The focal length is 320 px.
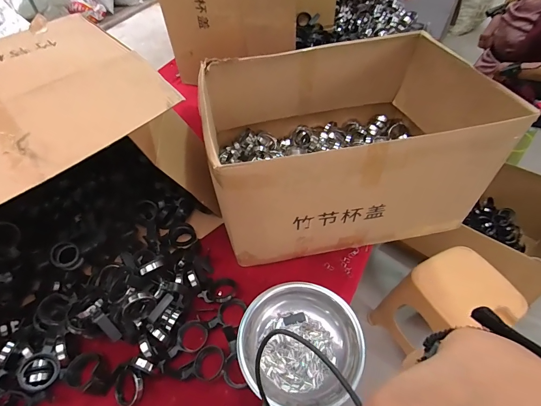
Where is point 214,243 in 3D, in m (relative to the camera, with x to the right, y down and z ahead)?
(-0.153, 0.111, 0.858)

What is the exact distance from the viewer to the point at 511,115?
664 mm

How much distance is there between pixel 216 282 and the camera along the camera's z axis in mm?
837

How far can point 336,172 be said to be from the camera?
61.3 cm

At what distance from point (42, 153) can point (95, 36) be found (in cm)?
33.9

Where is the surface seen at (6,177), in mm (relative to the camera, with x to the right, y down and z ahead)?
(-441, -42, 512)

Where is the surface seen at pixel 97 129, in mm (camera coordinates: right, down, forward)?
(-330, -140, 590)

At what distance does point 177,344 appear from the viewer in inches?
27.92

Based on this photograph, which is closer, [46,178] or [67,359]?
[46,178]

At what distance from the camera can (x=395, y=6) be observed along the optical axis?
5.575ft

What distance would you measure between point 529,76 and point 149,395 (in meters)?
1.61

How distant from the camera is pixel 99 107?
0.61 m

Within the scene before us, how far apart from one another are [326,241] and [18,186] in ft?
2.06

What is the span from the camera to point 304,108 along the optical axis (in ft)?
3.35

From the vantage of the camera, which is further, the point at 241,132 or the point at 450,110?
the point at 241,132

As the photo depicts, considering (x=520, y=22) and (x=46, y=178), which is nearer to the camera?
(x=46, y=178)

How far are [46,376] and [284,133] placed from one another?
0.90 metres

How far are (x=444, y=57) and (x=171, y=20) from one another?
97.7 centimetres

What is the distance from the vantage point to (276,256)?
32.16 inches

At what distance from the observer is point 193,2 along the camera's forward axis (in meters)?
1.12

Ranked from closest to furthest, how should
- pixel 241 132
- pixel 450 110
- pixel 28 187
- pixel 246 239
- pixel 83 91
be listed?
pixel 28 187 < pixel 83 91 < pixel 246 239 < pixel 450 110 < pixel 241 132

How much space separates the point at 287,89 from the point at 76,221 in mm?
697

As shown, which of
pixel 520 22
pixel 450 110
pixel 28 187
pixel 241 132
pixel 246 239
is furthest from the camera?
pixel 520 22
